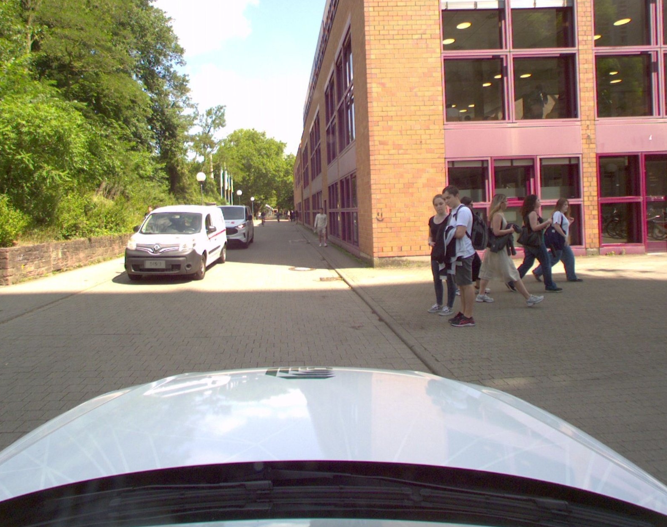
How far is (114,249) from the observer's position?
45.9 feet

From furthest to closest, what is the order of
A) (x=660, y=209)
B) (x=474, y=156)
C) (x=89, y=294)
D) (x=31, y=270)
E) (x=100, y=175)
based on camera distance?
1. (x=660, y=209)
2. (x=100, y=175)
3. (x=474, y=156)
4. (x=31, y=270)
5. (x=89, y=294)

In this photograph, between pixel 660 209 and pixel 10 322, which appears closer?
pixel 10 322

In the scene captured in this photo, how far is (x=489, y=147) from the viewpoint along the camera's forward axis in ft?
36.3

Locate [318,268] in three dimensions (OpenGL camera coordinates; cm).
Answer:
(-49, -10, -1200)

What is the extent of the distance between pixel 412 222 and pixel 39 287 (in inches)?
354

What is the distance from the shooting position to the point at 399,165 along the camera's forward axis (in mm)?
10828

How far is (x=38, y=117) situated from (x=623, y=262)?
47.0ft

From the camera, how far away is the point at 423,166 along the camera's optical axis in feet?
35.7

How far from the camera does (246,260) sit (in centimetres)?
1345

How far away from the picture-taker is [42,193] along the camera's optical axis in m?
10.7

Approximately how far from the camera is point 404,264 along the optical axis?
36.6ft

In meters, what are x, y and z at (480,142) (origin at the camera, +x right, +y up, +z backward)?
(3.85, 3.21, -11.03)

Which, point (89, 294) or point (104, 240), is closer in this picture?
point (89, 294)

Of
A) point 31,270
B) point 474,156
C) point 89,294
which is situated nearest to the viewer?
point 89,294

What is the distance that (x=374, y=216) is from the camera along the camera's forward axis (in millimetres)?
10878

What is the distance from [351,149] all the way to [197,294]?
746cm

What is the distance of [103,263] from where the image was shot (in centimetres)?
1285

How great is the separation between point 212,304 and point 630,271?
8509 mm

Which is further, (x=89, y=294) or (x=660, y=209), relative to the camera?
(x=660, y=209)

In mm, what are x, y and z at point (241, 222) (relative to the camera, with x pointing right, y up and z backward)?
(-4109, 1799, -17683)

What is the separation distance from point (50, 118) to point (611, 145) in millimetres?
14530

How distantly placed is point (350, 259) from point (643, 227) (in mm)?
9512
